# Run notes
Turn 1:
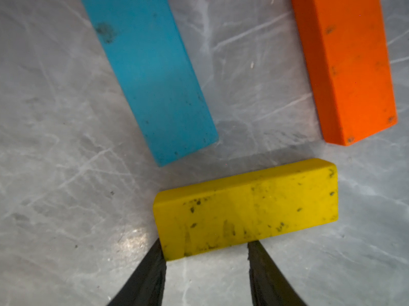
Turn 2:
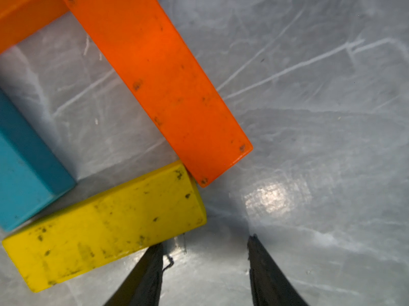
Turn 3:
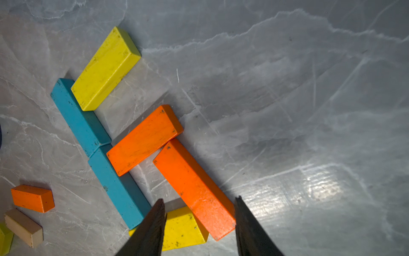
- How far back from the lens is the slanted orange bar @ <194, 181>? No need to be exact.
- 13 centimeters from the camera.
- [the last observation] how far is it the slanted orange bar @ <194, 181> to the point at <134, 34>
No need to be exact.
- Close to 14 centimeters.
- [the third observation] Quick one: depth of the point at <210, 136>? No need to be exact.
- About 13 centimeters.
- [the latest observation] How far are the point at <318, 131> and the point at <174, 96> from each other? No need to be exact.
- ~12 centimeters
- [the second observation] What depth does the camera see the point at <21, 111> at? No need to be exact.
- Its depth is about 9 centimeters.
